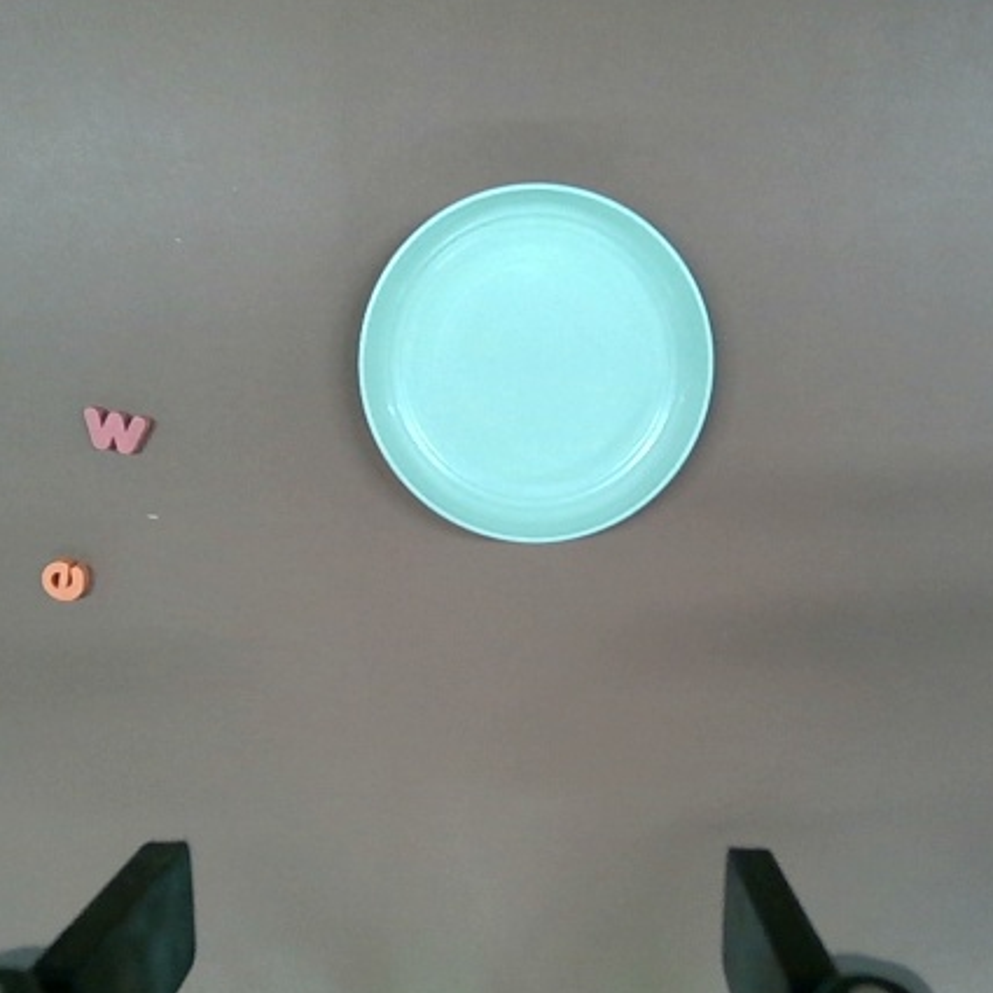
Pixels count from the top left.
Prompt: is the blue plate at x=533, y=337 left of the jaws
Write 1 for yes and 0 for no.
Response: 0

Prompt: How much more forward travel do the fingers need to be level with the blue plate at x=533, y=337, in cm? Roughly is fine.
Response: 37 centimeters

